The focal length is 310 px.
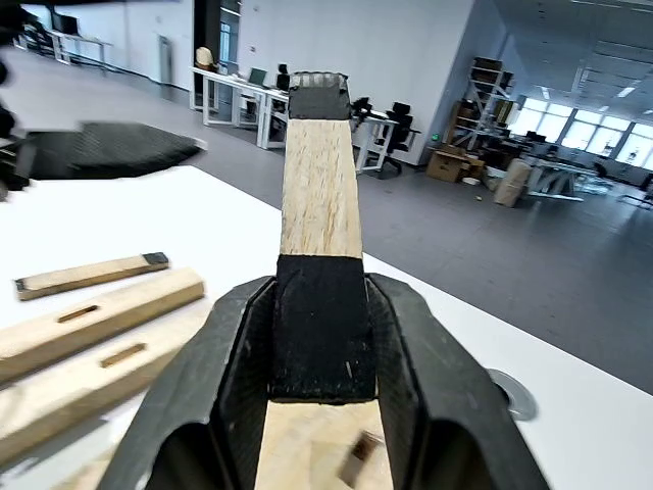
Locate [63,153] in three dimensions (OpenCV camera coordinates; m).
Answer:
(-0.112, -0.047, 0.132)

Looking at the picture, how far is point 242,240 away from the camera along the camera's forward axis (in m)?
0.466

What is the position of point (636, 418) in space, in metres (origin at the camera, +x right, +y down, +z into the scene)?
(0.319, 0.158, 0.309)

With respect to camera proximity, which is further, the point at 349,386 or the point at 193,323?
the point at 193,323

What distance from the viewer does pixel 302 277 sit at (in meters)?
0.093

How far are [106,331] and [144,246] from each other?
166 mm

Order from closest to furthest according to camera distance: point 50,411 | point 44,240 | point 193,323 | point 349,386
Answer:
point 349,386
point 50,411
point 193,323
point 44,240

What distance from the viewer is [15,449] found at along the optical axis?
0.562 ft

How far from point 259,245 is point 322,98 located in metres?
0.339

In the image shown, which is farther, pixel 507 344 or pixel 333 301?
pixel 507 344

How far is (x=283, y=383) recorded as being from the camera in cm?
7.9

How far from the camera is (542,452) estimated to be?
257 millimetres

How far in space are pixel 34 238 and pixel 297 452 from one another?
0.400 m

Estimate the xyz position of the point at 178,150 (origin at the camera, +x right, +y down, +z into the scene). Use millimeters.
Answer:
(-64, -50, 136)

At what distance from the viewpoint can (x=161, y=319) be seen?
29.9 centimetres

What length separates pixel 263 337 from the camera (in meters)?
0.078

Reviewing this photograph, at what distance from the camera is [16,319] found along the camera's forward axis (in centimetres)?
26.4

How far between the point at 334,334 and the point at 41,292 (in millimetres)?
335

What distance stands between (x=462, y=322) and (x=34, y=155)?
1.369ft

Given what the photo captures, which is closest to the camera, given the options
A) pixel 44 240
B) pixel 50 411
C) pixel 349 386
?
pixel 349 386

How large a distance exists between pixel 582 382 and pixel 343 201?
393 millimetres

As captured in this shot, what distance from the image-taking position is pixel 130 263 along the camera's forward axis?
1.133 feet

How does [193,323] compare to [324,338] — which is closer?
[324,338]
